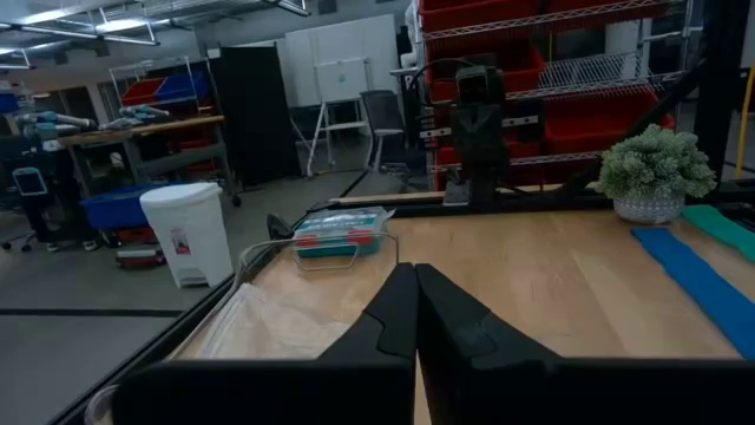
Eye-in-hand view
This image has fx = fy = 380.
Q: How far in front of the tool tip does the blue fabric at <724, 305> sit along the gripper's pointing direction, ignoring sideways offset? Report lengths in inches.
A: 9.3 inches
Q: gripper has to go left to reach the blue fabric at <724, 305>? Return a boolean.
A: False
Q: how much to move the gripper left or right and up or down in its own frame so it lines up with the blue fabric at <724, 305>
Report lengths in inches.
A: Right: 13.5 inches / down: 6.4 inches
